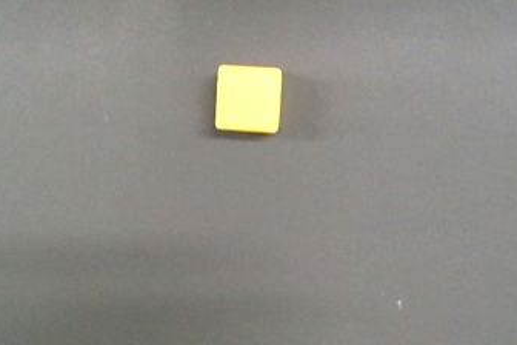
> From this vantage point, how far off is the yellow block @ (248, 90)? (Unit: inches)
18.5
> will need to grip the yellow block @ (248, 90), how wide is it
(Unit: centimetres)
5.0
